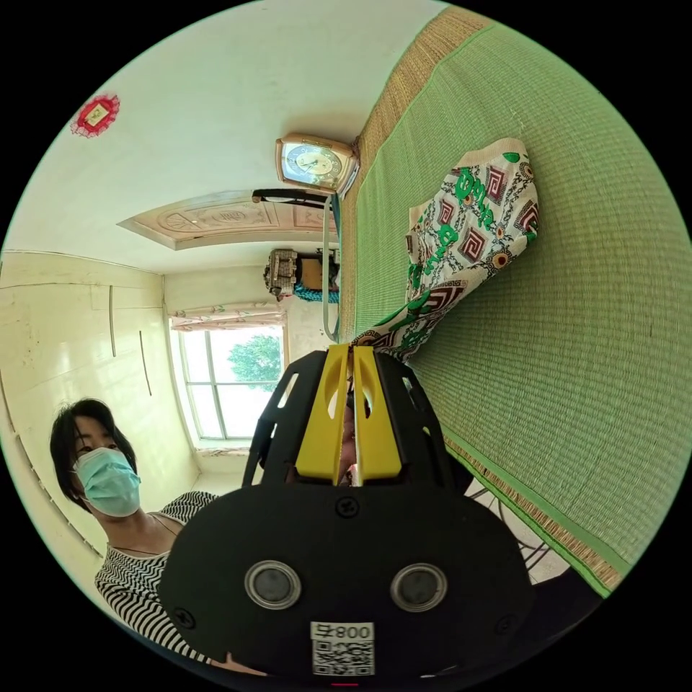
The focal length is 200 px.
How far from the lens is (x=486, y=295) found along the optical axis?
201mm

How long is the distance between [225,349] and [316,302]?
1654mm

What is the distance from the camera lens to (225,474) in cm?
311.7

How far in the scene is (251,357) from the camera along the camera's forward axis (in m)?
3.033

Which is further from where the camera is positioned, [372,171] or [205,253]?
[205,253]

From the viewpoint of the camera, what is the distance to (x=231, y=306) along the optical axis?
259.8cm

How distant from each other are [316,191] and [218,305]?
236.5cm

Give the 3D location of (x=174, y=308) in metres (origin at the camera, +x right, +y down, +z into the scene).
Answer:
(-2.699, -0.645, 2.400)

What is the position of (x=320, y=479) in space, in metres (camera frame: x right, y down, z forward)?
(-0.009, 0.042, 0.058)

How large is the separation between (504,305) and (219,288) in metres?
3.246

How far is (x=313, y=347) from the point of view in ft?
10.231

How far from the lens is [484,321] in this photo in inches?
8.18

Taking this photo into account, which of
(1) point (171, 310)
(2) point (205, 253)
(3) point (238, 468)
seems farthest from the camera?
(3) point (238, 468)

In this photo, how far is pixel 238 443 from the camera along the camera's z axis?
3.342m

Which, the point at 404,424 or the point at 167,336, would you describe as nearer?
the point at 404,424

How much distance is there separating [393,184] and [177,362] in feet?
12.443

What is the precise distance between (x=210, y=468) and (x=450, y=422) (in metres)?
4.643

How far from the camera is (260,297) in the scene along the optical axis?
2.734 m

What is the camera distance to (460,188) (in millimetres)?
192

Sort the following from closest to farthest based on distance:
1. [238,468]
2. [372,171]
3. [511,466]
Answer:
[511,466]
[372,171]
[238,468]

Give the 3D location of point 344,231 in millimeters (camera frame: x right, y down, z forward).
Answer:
(-22, -592, 911)

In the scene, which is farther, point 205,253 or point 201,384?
point 201,384

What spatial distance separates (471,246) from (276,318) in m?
2.903
